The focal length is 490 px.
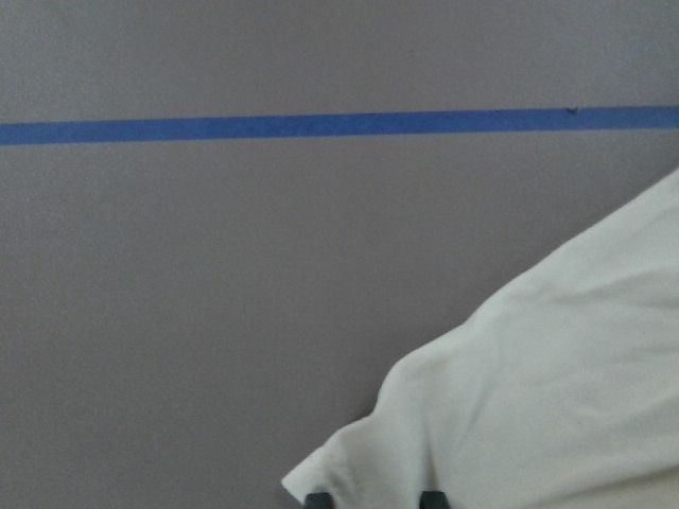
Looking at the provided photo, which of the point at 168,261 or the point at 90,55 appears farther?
the point at 90,55

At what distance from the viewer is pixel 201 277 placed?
0.179 m

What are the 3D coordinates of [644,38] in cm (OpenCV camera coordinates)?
(12.6, -9.1, 20.4)

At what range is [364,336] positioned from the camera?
0.170m

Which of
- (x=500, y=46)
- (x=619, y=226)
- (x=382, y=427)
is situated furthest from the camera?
(x=500, y=46)

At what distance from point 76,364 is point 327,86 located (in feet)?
0.461

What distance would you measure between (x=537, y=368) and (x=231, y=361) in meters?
0.103

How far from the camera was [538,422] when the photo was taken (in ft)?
0.522

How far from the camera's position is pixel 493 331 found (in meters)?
0.167

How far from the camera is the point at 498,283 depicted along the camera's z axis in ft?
0.572

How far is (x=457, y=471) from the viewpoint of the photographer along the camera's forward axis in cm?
15.9

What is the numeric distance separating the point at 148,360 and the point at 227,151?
0.084m

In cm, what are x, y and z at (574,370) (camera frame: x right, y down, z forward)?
(7.7, 3.7, 16.3)

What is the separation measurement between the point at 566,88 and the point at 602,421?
0.127 metres

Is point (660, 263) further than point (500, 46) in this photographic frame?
No

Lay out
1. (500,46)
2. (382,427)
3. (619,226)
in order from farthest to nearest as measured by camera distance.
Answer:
(500,46), (619,226), (382,427)

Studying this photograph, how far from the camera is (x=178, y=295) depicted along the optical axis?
6.97 inches

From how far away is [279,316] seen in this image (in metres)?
0.174

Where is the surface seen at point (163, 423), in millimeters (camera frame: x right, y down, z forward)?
(-59, 55, 164)

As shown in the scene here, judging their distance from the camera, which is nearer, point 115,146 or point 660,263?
point 660,263

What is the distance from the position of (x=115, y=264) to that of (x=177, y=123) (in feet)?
0.202

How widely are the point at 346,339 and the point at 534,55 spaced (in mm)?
140

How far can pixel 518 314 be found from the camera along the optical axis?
169 millimetres
